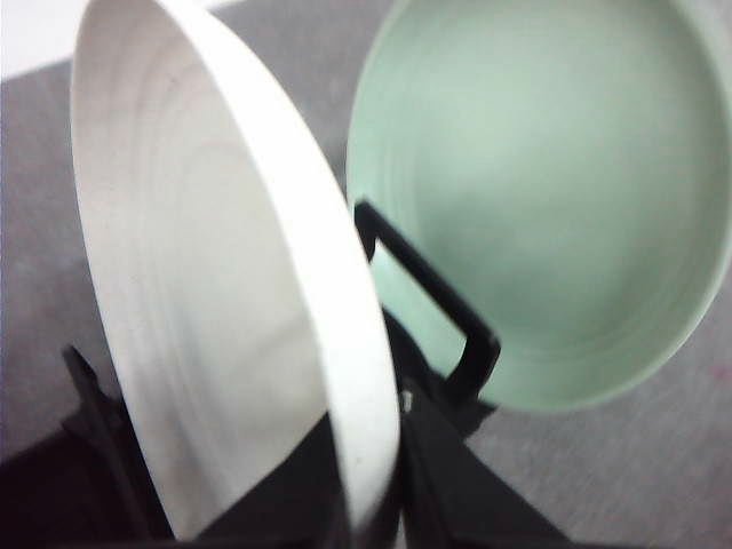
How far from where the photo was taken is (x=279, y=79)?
471 millimetres

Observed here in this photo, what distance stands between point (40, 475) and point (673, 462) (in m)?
0.320

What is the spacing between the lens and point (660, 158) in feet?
0.671

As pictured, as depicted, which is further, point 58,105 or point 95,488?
point 58,105

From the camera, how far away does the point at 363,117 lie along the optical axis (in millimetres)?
300

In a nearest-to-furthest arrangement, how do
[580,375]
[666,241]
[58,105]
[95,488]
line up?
[666,241] < [580,375] < [95,488] < [58,105]

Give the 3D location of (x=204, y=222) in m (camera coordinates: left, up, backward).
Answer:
(0.065, 0.019, -0.191)

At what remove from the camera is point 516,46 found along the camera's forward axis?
9.47 inches

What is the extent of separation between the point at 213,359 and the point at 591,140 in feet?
0.612

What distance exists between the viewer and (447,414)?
0.849 ft

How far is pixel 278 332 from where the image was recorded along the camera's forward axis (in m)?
0.170

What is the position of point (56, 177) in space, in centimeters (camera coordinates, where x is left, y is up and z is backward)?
(24.2, 7.2, -39.0)

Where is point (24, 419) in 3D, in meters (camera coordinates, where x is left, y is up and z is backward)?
(0.192, -0.078, -0.281)

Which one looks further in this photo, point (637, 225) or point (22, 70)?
point (22, 70)

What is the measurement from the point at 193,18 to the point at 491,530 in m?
0.102

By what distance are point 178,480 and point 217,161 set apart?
0.145 meters

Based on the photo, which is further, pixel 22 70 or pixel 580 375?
pixel 22 70

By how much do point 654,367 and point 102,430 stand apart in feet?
0.731

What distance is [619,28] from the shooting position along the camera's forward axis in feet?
0.657

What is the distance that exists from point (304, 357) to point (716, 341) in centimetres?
27.1

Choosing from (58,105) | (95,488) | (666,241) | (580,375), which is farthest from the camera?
(58,105)

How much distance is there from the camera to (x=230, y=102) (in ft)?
0.287

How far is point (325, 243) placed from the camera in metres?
0.089
